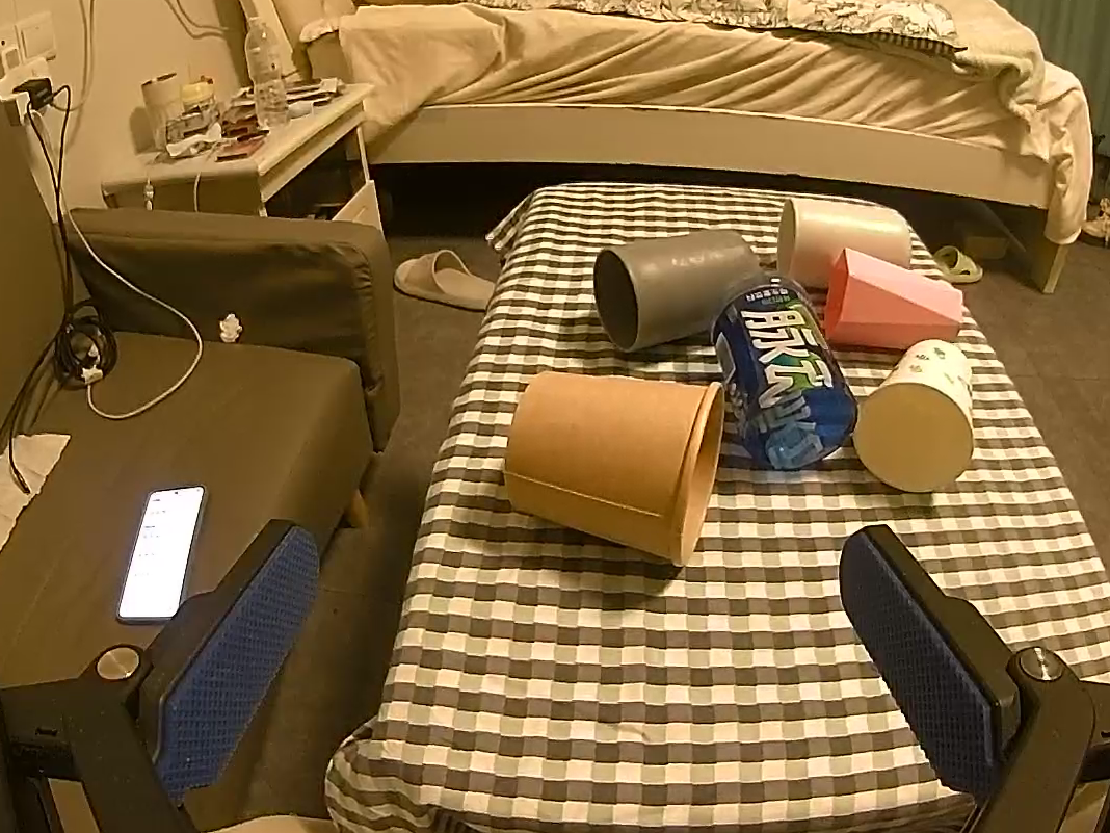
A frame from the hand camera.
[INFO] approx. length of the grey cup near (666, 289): 11.5 cm.
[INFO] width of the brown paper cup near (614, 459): 7.4 cm.
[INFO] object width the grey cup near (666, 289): 6.7 cm.
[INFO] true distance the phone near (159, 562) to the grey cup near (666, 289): 53.2 cm.
